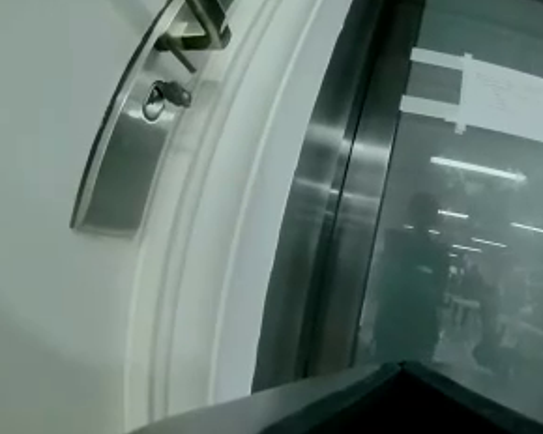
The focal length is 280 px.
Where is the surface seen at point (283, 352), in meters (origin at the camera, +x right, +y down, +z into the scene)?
(0.010, 0.265, 0.541)

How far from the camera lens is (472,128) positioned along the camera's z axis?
1.890ft

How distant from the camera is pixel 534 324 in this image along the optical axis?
0.437 m

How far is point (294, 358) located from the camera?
0.537 m

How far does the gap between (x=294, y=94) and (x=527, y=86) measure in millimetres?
670

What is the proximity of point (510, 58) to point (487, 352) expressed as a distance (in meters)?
0.852

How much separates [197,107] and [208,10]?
11.0 centimetres

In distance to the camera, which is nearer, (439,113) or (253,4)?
(253,4)

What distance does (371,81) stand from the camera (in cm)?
69.1

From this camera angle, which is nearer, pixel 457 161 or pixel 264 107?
pixel 264 107

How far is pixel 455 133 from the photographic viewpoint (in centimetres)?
59.1

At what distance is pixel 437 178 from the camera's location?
23.27 inches

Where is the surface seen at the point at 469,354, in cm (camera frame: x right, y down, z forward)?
(42.6, 33.0, 49.4)

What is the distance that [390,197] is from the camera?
0.626 meters

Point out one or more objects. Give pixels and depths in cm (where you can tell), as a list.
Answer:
- plate (133, 144)
- small key (165, 96): 28.1 cm

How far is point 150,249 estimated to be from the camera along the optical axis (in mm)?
312

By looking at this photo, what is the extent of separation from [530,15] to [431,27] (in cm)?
38.9

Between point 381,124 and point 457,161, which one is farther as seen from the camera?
point 381,124
